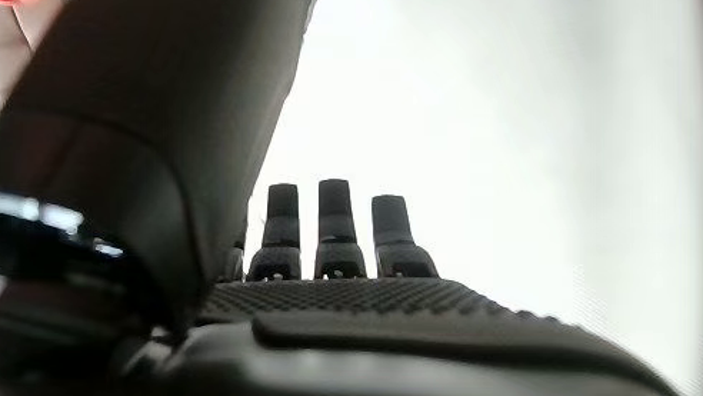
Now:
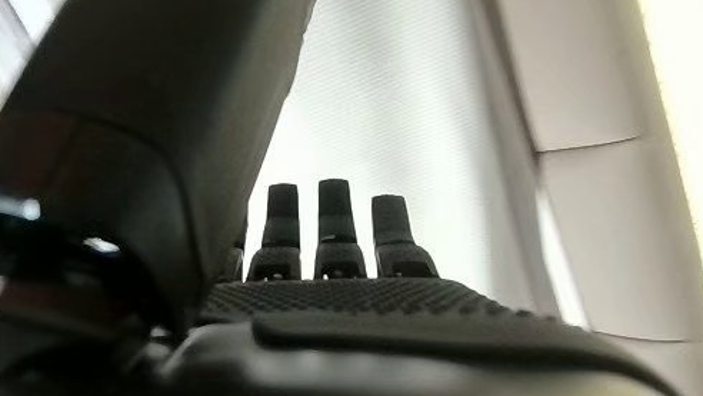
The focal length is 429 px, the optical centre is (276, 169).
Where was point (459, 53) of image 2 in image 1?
[683, 64]
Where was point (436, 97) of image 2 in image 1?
[649, 113]
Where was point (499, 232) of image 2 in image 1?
[691, 286]
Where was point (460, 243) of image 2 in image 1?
[647, 295]
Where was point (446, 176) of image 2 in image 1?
[644, 211]
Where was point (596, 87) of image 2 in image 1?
out of view
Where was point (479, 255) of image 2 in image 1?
[667, 311]
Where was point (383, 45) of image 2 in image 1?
[594, 43]
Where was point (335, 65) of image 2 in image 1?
[528, 61]
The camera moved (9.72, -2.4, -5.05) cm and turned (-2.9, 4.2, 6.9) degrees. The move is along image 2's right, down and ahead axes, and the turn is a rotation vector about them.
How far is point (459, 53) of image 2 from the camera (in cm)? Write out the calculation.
In image 1: (683, 64)
Lens distortion: small
Corrected for the turn = (683, 64) rotated by (2.9, -4.2, -6.9) degrees = (617, 4)
Disparity in x = 617 − 459 = 158 px
Pixels from centre = 617 − 276 = 341 px
Depth = (focal length × move right − pixels from centre × move ahead) / disparity = (429 × 9.72 − 341 × (-5.05)) / 158 = (4169.88 − (-1722.05)) / 158 = 5891.93 / 158 = 37.3 cm
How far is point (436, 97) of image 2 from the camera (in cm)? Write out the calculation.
In image 1: (649, 113)
Lens distortion: small
Corrected for the turn = (649, 113) rotated by (2.9, -4.2, -6.9) degrees = (590, 54)
Disparity in x = 590 − 436 = 154 px
Pixels from centre = 590 − 276 = 314 px
Depth = (focal length × move right − pixels from centre × move ahead) / disparity = (429 × 9.72 − 314 × (-5.05)) / 154 = (4169.88 − (-1585.7)) / 154 = 5755.58 / 154 = 37.4 cm
